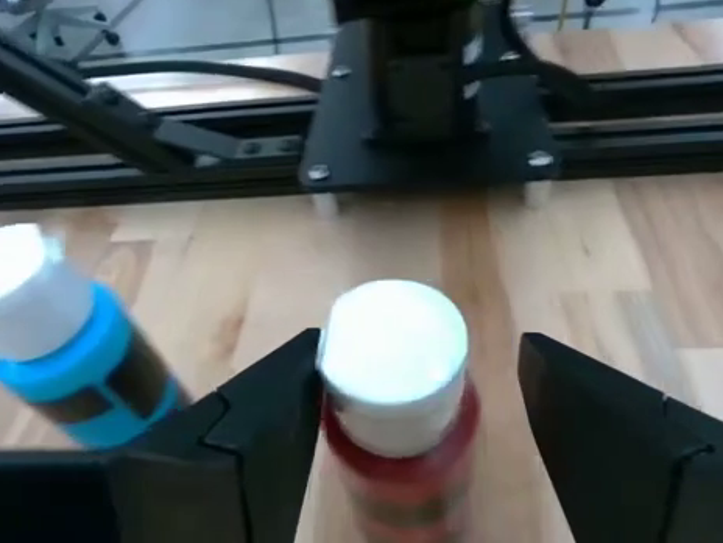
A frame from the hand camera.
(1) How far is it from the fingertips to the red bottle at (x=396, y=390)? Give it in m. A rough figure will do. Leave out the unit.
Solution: 0.03
